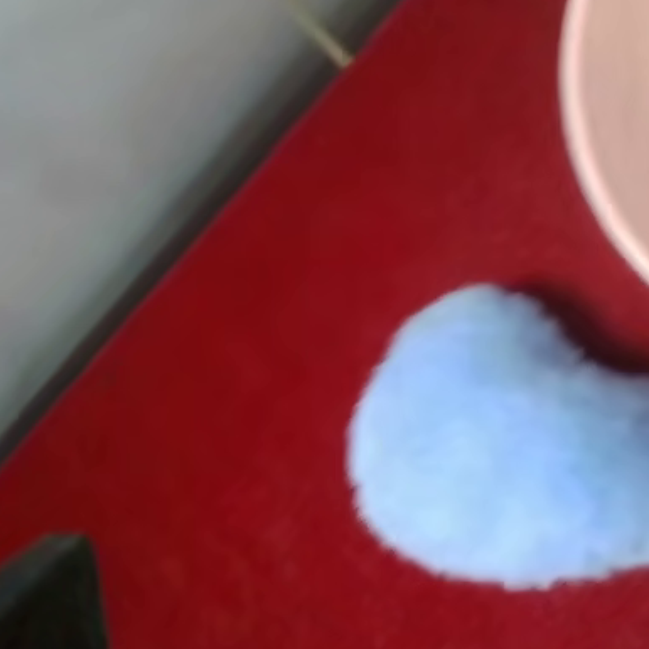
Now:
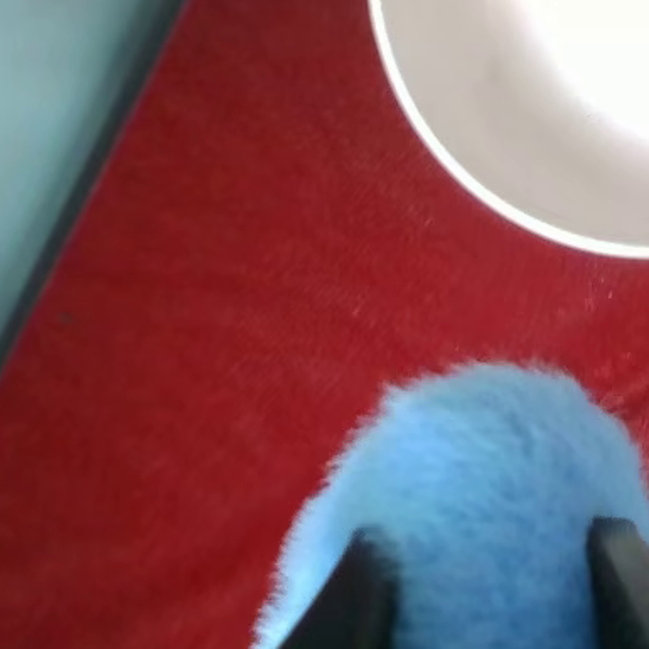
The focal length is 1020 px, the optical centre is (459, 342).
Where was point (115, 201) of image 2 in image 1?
[230, 237]
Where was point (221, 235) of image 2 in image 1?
[339, 288]
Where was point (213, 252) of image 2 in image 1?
[326, 304]
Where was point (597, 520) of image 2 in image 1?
on the gripper
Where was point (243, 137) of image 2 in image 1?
[385, 190]
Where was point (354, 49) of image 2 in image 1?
[524, 119]
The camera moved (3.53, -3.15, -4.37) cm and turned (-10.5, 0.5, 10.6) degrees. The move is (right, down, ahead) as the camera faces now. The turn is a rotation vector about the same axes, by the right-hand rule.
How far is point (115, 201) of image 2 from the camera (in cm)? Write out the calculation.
In image 1: (230, 237)
Lens distortion: small
With the camera's turn undone = (230, 237) rotated by (10.5, -0.5, -10.6) degrees = (179, 90)
Parallax in y = 90 - 201 = -111 px
Pixels from centre = 90 - 342 = -252 px
Depth = (focal length × move down - pixels from centre × move ahead) / parallax = (1020 × (-3.15) - (-252) × (-4.37)) / (-111) = (-3213 - 1101.24) / (-111) = -4314.24 / (-111) = 38.9 cm
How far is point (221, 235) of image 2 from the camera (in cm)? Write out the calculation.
In image 1: (339, 288)
Lens distortion: small
With the camera's turn undone = (339, 288) rotated by (10.5, -0.5, -10.6) degrees = (301, 122)
Parallax in y = 122 - 235 = -113 px
Pixels from centre = 122 - 342 = -220 px
Depth = (focal length × move down - pixels from centre × move ahead) / parallax = (1020 × (-3.15) - (-220) × (-4.37)) / (-113) = (-3213 - 961.4) / (-113) = -4174.4 / (-113) = 36.9 cm
